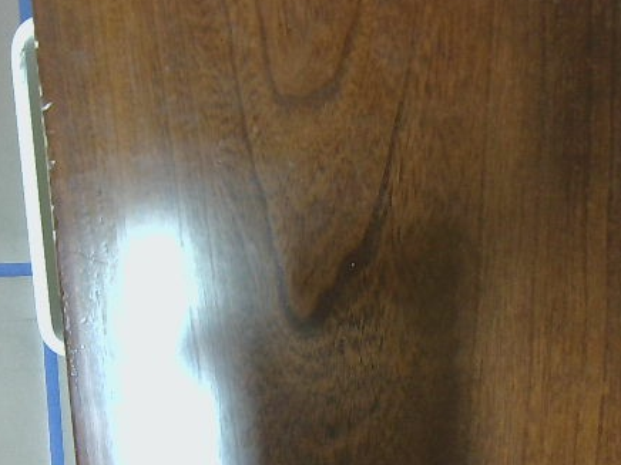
Q: is the spot at 20,349 closer than 200 mm to the camera
Format: JSON
A: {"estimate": false}
Q: How far from the camera would you say the spot at 63,246 is, in millimeters? Format: JSON
A: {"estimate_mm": 270}
Q: Estimate how far the spot at 20,349 lies from the spot at 90,340 in the physical scene. Answer in millimeters. Format: JSON
A: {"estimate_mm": 258}
Q: What's the range from the camera to the spot at 459,255, in millimeters? Format: JSON
A: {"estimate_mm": 270}
Q: Distance of the spot at 90,340 from the lens, in millimeters? Format: JSON
A: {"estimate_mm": 274}
Q: How far is the spot at 610,437 from me, looking through this camera, in millimeters? Format: JSON
A: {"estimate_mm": 274}
Q: What is the distance between the camera and the spot at 106,120, in millimeters? Format: JSON
A: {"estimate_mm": 266}
Q: Tell me the distance from the viewpoint to the spot at 180,59. Answer in millimeters. Format: JSON
A: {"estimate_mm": 264}
